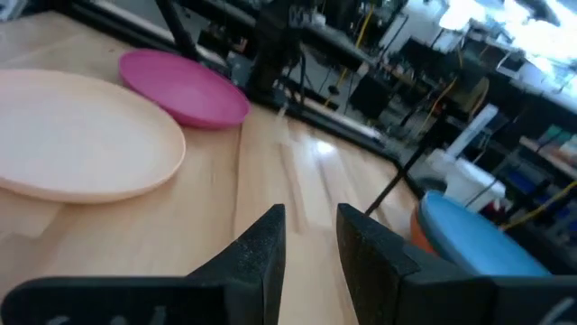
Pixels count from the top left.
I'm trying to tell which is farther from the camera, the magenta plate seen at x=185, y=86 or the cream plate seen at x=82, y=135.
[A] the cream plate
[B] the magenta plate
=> [B] the magenta plate
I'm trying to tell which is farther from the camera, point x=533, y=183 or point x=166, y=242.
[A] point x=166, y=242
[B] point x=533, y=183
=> [B] point x=533, y=183
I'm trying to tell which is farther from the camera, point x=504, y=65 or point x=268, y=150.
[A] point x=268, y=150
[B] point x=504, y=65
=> [B] point x=504, y=65
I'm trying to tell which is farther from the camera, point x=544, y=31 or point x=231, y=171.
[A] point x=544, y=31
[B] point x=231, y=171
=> [A] point x=544, y=31
